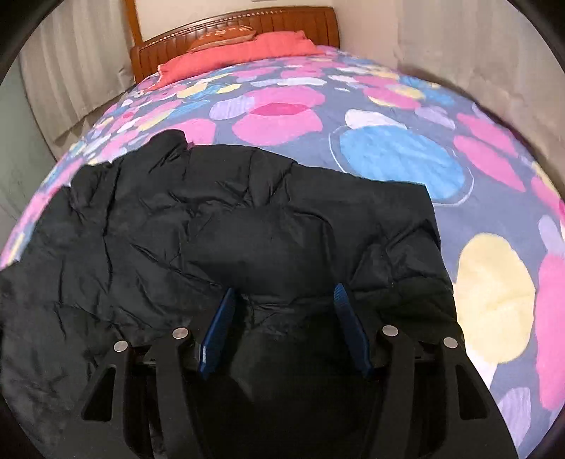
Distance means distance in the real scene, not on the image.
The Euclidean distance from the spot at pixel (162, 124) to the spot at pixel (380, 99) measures 41.0 centimetres.
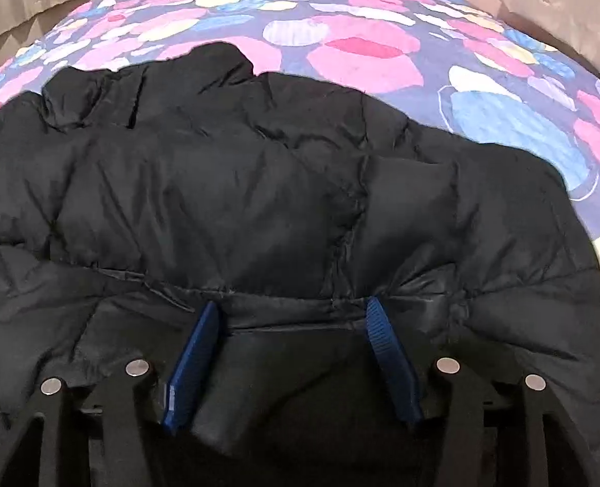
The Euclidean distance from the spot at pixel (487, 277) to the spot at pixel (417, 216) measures 4.1 centimetres.
